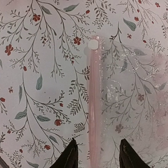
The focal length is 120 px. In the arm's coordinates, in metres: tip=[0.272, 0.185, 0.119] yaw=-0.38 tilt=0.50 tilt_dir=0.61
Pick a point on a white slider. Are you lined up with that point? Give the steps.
White slider: at (94, 44)
Spot straight below the gripper: (79, 113)
Offset right in the picture ≈ 0.024 m
Offset up in the picture ≈ 0.113 m
Picture right, in the arm's axes = (cos(yaw), sin(yaw)) = (cos(-0.38), sin(-0.38)) = (0.929, -0.371)
Picture up, in the arm's axes = (-sin(yaw), cos(yaw)) = (0.371, 0.929)
Move = offset right * picture right + offset up * picture up = 0.024 * (0.929, -0.371) + 0.113 * (0.371, 0.929) = (0.064, 0.096) m
Target = tip + move = (0.272, 0.185) + (0.064, 0.096) = (0.336, 0.281) m
Distance to move = sqrt(0.064^2 + 0.096^2) = 0.115 m
Lined up (within 0.02 m)? 0.115 >= 0.02, so no
